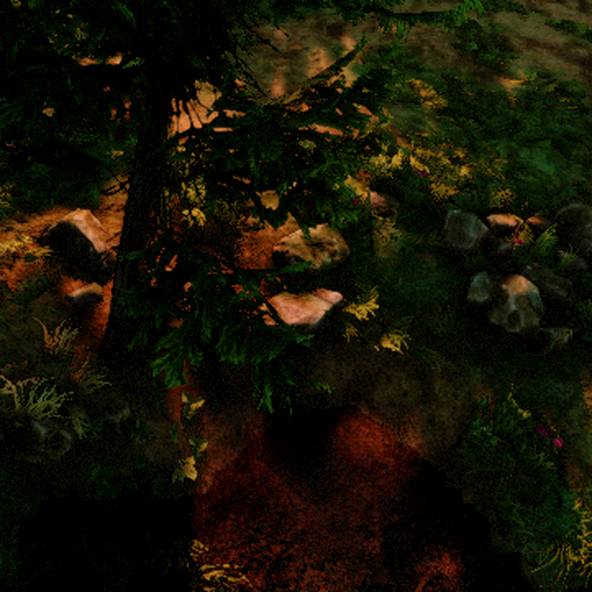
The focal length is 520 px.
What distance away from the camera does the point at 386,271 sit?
4.17 meters

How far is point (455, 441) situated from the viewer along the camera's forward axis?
358 centimetres

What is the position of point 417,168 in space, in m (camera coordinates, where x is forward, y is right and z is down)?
(4.90, 1.06, -1.19)

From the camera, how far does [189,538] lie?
286cm

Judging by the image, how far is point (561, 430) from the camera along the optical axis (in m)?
3.66

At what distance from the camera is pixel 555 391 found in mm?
3845

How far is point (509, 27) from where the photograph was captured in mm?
8028

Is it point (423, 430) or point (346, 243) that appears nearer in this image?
point (423, 430)

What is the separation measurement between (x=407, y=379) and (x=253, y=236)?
4.66 ft

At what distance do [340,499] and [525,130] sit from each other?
4.45m

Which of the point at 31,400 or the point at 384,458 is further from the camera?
the point at 384,458

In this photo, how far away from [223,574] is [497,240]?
2941 millimetres

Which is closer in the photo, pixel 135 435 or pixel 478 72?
pixel 135 435

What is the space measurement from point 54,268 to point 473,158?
4029mm

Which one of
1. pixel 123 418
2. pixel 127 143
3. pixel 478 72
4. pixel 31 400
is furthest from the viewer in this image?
pixel 478 72

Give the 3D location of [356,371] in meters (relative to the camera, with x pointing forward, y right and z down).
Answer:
(3.75, 0.36, 0.47)

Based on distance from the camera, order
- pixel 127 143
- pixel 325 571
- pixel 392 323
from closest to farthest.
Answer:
1. pixel 325 571
2. pixel 392 323
3. pixel 127 143

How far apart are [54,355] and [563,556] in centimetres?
286

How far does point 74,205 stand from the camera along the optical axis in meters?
3.59

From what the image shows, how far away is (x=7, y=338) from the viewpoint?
2778 mm

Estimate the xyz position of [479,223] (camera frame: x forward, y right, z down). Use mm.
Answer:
(4209, 1334, -582)

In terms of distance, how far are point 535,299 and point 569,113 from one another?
3618mm

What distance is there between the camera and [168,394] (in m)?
3.06
